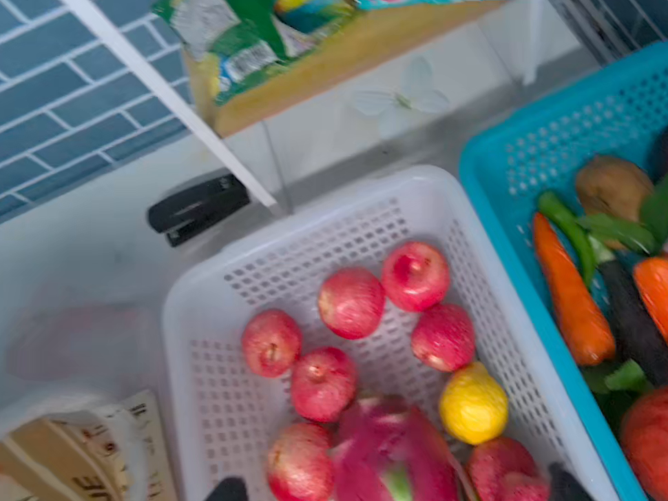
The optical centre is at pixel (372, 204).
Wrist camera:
Give the position of the red apple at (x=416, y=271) in the camera frame (x right, y down, z forward), in mm.
[25, 34, 412]

